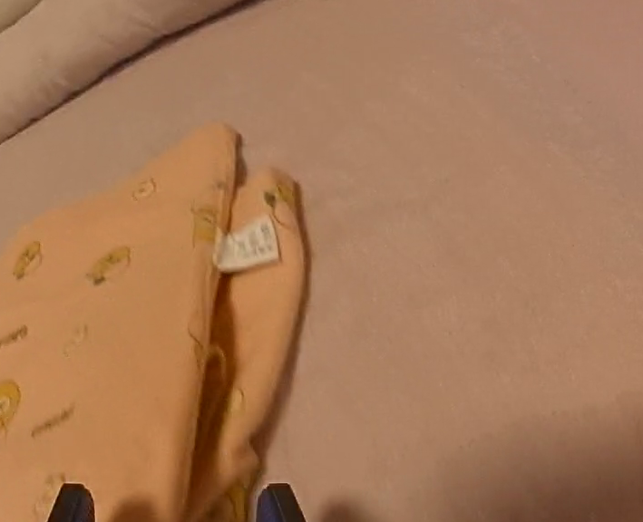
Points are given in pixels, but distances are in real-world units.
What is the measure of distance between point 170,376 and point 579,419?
122 mm

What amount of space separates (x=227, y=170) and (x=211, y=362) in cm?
9.7

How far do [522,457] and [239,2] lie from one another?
0.373 metres

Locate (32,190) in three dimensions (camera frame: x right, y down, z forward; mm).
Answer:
(-191, -54, 341)

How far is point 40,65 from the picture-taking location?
0.388m

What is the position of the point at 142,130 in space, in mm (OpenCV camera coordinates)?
(-103, -81, 320)

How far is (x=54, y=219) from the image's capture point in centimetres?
28.3

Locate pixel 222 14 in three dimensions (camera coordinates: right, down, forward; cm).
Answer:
(-6.3, -18.8, 39.2)

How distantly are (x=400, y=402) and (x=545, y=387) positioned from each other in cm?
4.0

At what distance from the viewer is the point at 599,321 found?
0.463ft

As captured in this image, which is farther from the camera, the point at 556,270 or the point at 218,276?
the point at 218,276

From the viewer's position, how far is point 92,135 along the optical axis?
0.351 m

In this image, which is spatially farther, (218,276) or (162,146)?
(162,146)

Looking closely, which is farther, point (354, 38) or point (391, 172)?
point (354, 38)

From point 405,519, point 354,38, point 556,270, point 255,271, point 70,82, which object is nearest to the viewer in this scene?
point 405,519

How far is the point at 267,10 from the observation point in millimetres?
364

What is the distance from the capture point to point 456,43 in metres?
0.257

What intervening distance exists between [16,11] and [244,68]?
29.5 centimetres

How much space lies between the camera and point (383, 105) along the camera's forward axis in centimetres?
24.2

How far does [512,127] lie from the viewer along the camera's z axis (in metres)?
0.205

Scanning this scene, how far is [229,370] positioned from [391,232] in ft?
0.232

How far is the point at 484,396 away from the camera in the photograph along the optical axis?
0.458 feet

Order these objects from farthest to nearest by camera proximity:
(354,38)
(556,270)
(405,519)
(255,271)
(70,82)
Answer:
(70,82)
(354,38)
(255,271)
(556,270)
(405,519)
